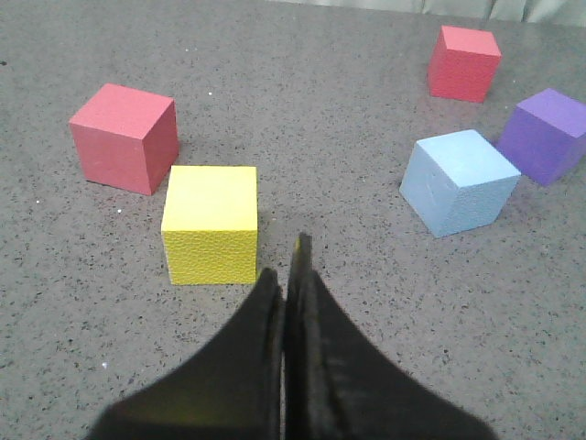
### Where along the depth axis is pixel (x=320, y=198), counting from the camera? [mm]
396

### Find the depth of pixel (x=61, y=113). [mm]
454

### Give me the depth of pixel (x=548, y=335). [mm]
316

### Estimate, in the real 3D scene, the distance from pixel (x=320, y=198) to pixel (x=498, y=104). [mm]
280

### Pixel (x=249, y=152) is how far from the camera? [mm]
434

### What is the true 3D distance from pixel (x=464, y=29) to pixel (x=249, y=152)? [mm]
304

